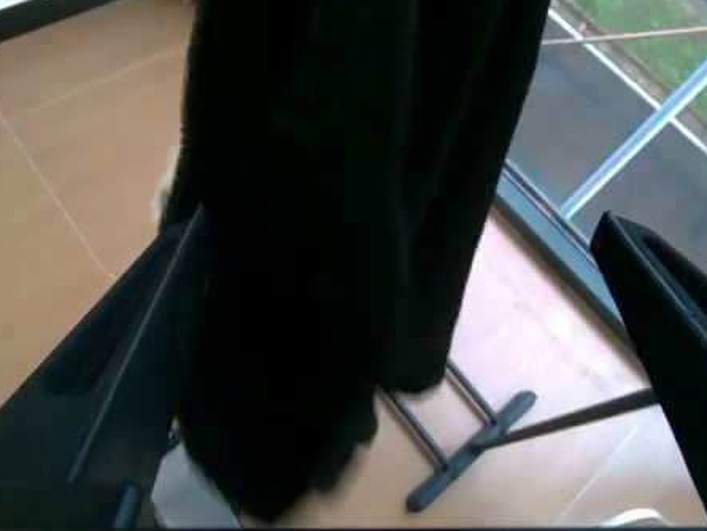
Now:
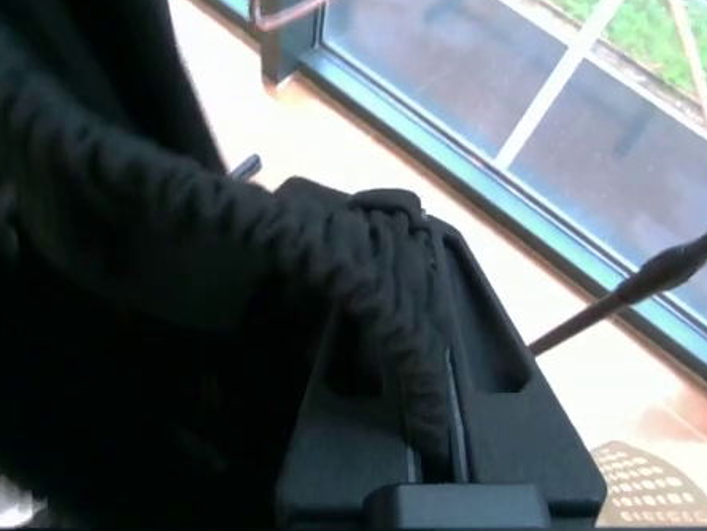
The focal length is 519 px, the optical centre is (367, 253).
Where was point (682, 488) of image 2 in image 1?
out of view
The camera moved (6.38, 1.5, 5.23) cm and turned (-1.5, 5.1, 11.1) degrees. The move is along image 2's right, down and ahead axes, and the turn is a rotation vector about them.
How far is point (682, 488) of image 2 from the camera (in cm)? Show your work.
In image 1: out of view, so can't triangulate
Depth by eye ≈ 87.7 cm
